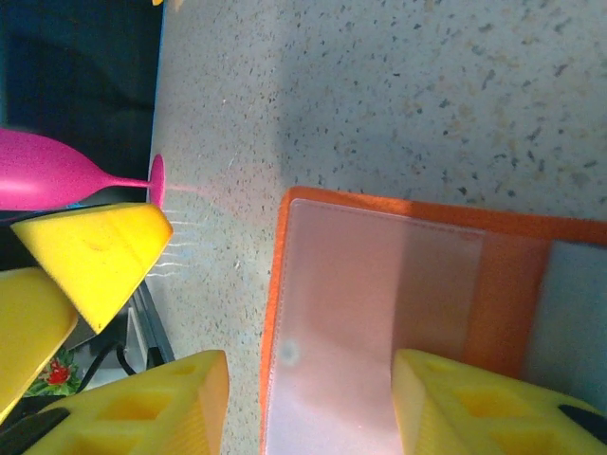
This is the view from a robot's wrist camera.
* **greater camera distance (the spot at x=209, y=192, the spot at x=90, y=249):** The spot at x=209, y=192.
* **the spot at x=335, y=40 distance to camera:** 153 mm.
* **nearer item, the spot at x=466, y=34 vs the spot at x=101, y=237:** The spot at x=466, y=34.
* **the spot at x=478, y=263 depth from viewpoint:** 84 mm.
* **distance the spot at x=90, y=249 to the spot at x=101, y=237:** 7 mm.
